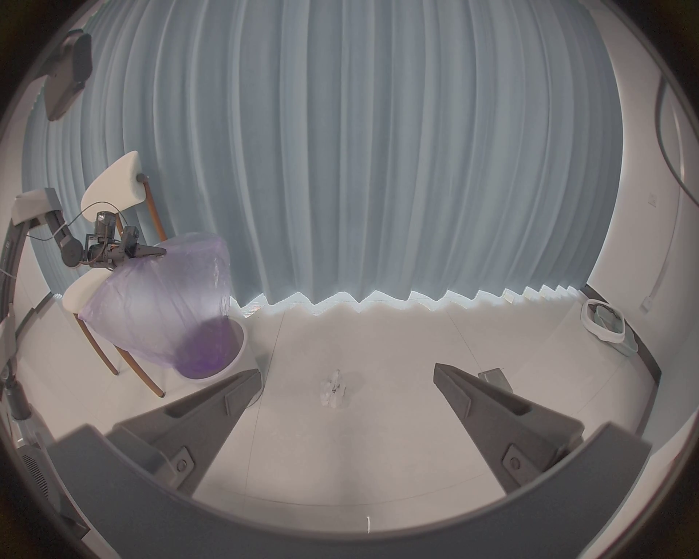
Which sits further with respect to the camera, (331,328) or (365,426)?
(331,328)

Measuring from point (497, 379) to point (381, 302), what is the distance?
1.969 feet

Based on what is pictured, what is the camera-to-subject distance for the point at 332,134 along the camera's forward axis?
20.71 inches

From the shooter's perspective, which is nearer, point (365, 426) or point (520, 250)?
point (365, 426)

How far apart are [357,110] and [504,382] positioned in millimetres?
1051

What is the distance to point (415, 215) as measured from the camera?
65.4 cm

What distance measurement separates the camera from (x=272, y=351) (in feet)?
2.225

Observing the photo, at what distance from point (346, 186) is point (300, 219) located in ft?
0.677

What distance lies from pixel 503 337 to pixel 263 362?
1005 millimetres

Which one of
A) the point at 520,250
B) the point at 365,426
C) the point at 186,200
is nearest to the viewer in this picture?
the point at 365,426

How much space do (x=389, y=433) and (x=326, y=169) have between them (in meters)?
0.842

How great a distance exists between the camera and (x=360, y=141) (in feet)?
1.734

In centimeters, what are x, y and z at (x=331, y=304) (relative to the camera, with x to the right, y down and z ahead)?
(-8.7, 11.8, 91.5)

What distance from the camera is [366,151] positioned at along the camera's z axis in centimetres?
53.0

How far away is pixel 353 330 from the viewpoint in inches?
30.40

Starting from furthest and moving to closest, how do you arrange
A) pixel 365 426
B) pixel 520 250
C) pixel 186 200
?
pixel 520 250
pixel 186 200
pixel 365 426

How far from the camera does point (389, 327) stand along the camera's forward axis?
78.3 cm

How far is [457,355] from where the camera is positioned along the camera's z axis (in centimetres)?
63.3

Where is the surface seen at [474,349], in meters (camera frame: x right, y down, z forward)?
(0.503, 0.276, 0.641)

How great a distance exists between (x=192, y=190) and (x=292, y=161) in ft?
1.489

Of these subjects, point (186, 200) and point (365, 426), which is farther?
point (186, 200)

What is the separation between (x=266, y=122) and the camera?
0.474m

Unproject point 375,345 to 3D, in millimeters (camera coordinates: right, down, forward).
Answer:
(104, 252, 709)
